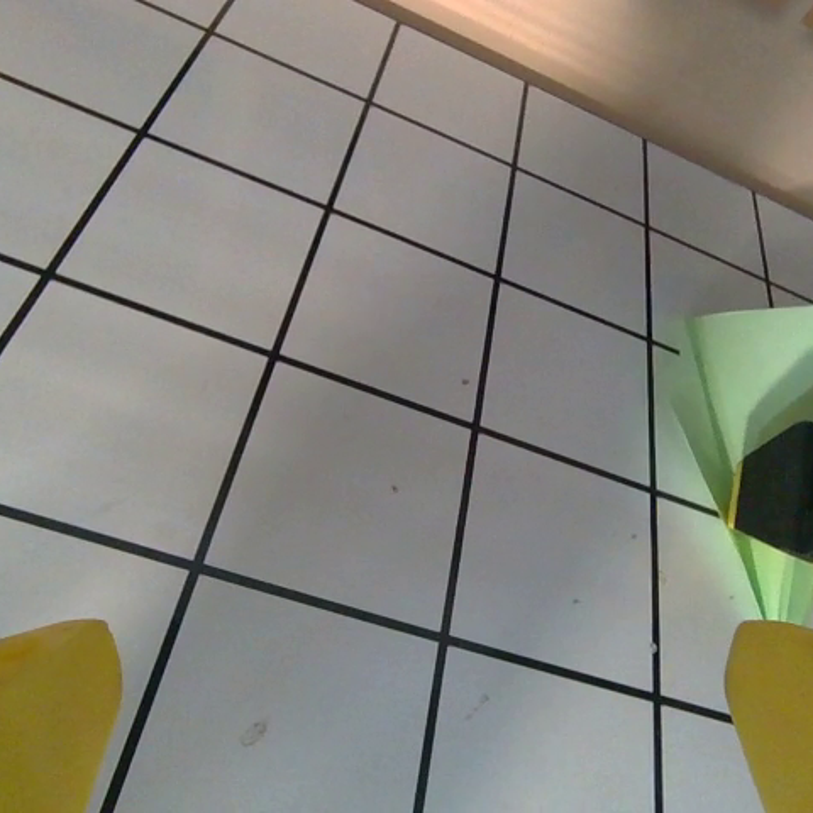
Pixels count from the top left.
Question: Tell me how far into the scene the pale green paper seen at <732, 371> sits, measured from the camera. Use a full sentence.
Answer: The distance between the lens and the pale green paper seen at <732, 371> is 368 millimetres.

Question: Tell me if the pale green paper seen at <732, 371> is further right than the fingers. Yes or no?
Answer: Yes

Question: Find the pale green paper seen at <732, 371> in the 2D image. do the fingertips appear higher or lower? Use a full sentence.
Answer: In the 2D image, the fingertips appear lower than the pale green paper seen at <732, 371>.

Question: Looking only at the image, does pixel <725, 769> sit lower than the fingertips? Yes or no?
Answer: Yes.

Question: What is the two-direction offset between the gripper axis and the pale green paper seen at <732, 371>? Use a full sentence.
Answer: The sideways and vertical offset from the gripper's axis to the pale green paper seen at <732, 371> is 174 millimetres to the right and 72 millimetres down.

